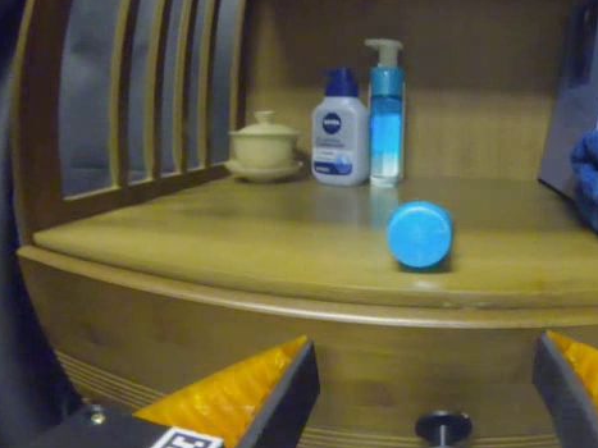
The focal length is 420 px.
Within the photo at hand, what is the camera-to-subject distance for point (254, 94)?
1.833 feet

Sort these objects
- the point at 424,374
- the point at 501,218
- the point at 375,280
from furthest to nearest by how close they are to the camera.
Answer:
the point at 501,218
the point at 375,280
the point at 424,374

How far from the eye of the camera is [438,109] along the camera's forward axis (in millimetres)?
491

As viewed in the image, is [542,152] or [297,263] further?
[542,152]

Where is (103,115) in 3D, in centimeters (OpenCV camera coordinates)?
(-31.9, -17.5, 58.7)

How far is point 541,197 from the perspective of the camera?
1.183 feet

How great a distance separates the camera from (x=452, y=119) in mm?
489

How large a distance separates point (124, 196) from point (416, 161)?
0.36 meters

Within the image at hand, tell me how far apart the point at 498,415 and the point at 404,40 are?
494 mm

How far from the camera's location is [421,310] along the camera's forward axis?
17.3 centimetres

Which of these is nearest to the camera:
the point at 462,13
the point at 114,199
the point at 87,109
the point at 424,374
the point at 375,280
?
the point at 424,374

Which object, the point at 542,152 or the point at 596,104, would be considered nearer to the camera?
the point at 596,104

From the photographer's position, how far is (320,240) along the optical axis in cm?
26.0

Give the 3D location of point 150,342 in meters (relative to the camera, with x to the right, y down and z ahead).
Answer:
(-0.085, 0.073, 0.212)

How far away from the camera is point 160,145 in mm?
398

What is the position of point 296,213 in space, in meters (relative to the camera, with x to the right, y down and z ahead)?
(-0.002, -0.010, 0.336)

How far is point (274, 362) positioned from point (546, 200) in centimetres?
32.6

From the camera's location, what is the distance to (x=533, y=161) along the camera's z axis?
47.2 cm

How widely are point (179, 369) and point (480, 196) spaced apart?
0.32 metres

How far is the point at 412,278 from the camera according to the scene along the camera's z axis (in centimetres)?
19.1

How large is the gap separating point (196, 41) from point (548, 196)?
0.43 m

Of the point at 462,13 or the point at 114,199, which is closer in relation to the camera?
the point at 114,199

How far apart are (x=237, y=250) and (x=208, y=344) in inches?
2.69
